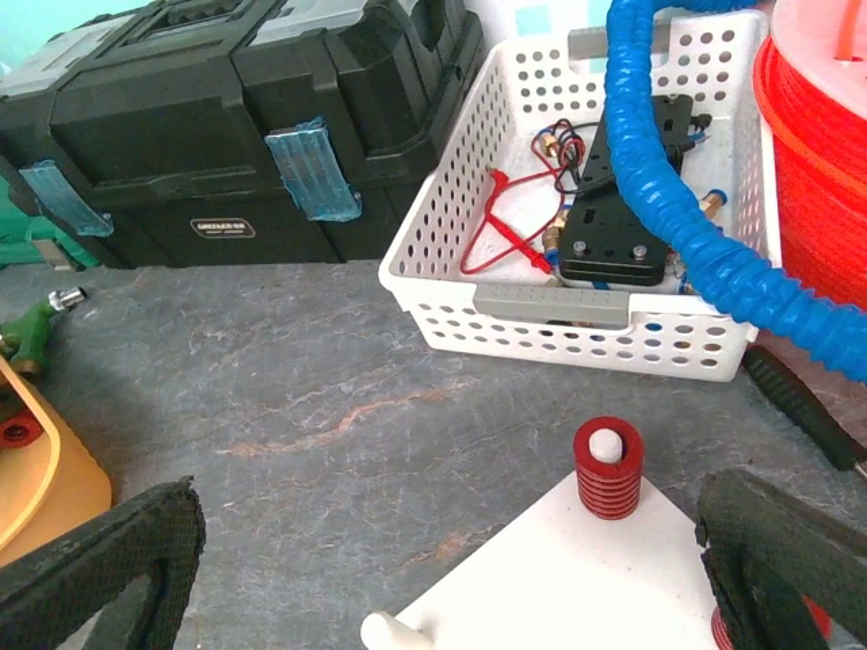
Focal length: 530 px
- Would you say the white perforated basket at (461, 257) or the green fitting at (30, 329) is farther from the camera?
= green fitting
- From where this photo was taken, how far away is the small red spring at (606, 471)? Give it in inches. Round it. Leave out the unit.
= 9
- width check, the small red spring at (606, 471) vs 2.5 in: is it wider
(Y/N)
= N
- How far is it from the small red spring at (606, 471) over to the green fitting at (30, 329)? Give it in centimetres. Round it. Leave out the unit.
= 52
